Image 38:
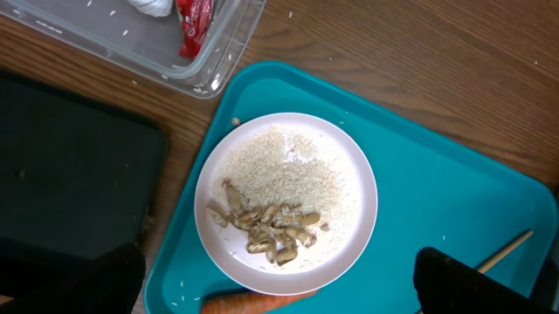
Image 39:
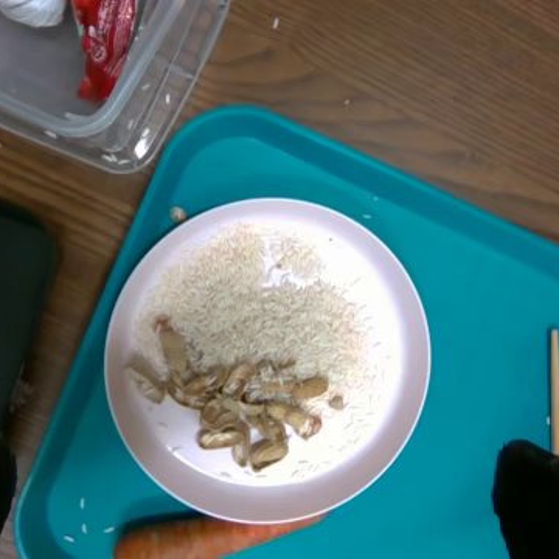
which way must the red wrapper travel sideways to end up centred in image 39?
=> Right.
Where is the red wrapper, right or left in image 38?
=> Left.
